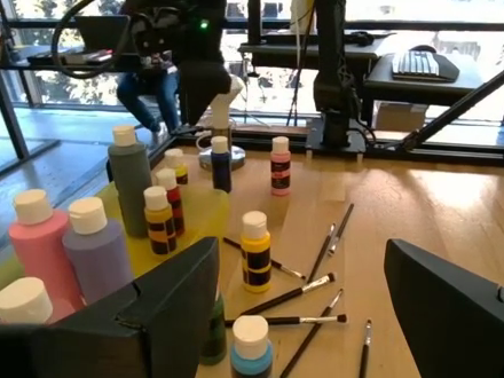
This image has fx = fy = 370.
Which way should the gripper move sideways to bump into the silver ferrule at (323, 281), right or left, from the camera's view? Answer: right
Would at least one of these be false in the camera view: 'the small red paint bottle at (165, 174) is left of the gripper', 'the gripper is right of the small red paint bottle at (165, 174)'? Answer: no
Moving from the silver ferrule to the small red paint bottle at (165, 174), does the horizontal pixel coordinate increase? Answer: no
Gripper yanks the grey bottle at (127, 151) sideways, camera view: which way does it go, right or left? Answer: right
